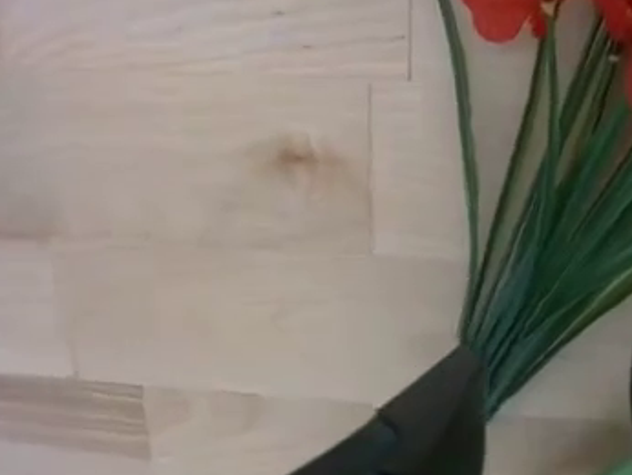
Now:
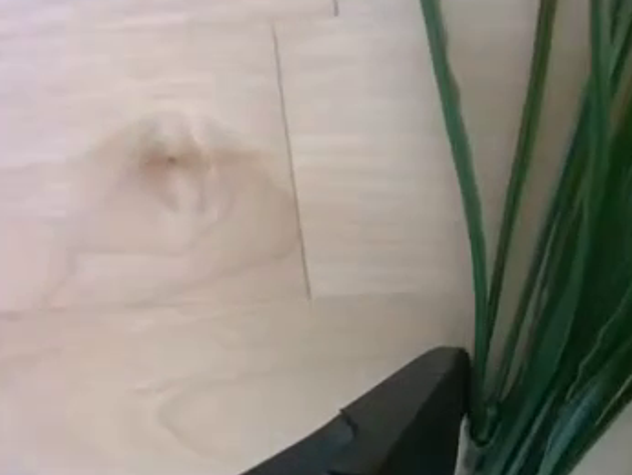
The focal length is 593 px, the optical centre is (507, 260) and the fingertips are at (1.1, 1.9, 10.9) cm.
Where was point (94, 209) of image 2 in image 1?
[243, 183]
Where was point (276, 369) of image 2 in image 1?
[348, 297]
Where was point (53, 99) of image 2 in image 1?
[230, 113]
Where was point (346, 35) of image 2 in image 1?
[413, 93]
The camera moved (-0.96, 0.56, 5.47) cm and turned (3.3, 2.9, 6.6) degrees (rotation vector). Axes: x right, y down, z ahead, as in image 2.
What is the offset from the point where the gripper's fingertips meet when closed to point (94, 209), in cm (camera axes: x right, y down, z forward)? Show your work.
In image 1: (243, 183)
Lens distortion: small
With the camera's turn undone = (243, 183) rotated by (-3.3, -2.9, -6.6) degrees = (202, 249)
Shift in x = 202 − 94 = 108 px
Pixels from centre = 202 − 507 = -305 px
Depth = (focal length × move right − pixels from centre × move ahead) ÷ shift = (593 × (-0.96) − (-305) × 5.47) ÷ 108 = (-569.28 − (-1668.35)) ÷ 108 = 1099.07 ÷ 108 = 10.2 cm
Right of the camera = (x − centre x) × depth ÷ focal length = (94 − 507) × 10.2 ÷ 593 = -7.1 cm
Down from the camera = (y − centre y) × depth ÷ focal length = (209 − 260) × 10.2 ÷ 593 = -0.9 cm
From the fingertips = (right, down, depth) − fingertips = (-7.1, -0.9, 10.2) − (1.1, 1.9, 10.9) = (-8.2, -2.8, -0.7) cm
Is that point where the fingertips would close? no
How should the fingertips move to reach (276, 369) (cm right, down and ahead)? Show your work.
In image 1: (348, 297)
Lens distortion: small
With the camera's turn undone = (348, 297) rotated by (-3.3, -2.9, -6.6) degrees = (322, 352)
Shift in x = 322 − 276 = 46 px
Pixels from centre = 322 − 507 = -185 px
Depth = (focal length × move right − pixels from centre × move ahead) ÷ shift = (593 × (-0.96) − (-185) × 5.47) ÷ 46 = (-569.28 − (-1011.95)) ÷ 46 = 442.67 ÷ 46 = 9.6 cm
Right of the camera = (x − centre x) × depth ÷ focal length = (276 − 507) × 9.6 ÷ 593 = -3.7 cm
Down from the camera = (y − centre y) × depth ÷ focal length = (369 − 260) × 9.6 ÷ 593 = 1.8 cm
From the fingertips = (right, down, depth) − fingertips = (-3.7, 1.8, 9.6) − (1.1, 1.9, 10.9) = (-4.8, -0.1, -1.3) cm
Is that point where the fingertips would close? maybe
